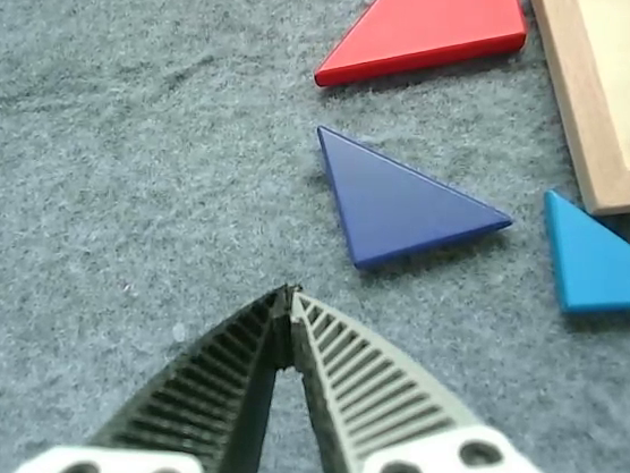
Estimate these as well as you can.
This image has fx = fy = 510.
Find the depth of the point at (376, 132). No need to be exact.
0.17m
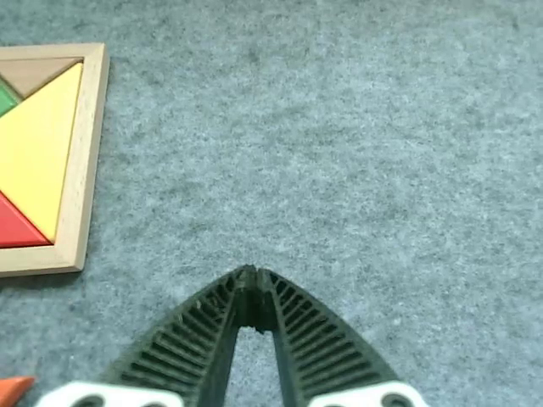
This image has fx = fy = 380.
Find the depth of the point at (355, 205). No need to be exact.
0.18m
